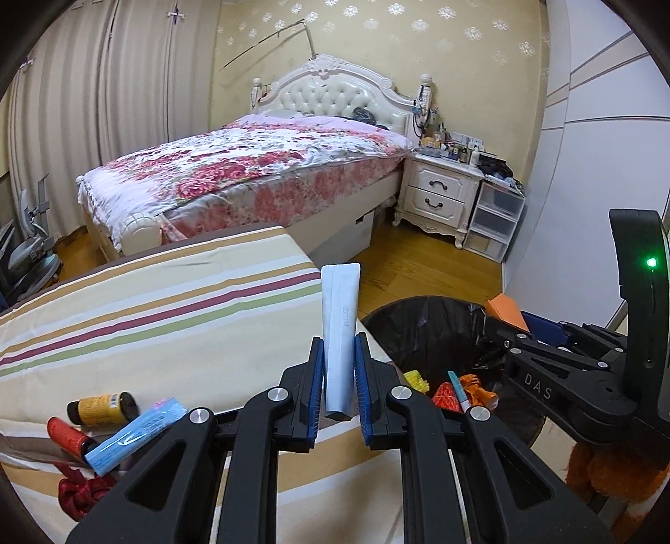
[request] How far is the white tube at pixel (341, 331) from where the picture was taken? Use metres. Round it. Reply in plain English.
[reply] Seen from the camera, the white tube at pixel (341, 331) lies at a depth of 0.12 metres.
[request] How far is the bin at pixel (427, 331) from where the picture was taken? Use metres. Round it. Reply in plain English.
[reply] Seen from the camera, the bin at pixel (427, 331) lies at a depth of 0.36 metres.
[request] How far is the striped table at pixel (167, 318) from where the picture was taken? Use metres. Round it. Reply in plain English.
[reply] Seen from the camera, the striped table at pixel (167, 318) lies at a depth of 0.21 metres.
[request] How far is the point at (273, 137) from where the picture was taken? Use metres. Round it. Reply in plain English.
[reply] Seen from the camera, the point at (273, 137) lies at a depth of 1.22 metres.
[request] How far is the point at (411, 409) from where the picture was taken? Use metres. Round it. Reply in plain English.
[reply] Seen from the camera, the point at (411, 409) lies at a depth of 0.07 metres.
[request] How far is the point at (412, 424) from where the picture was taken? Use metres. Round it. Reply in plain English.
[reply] Seen from the camera, the point at (412, 424) lies at a depth of 0.06 metres.
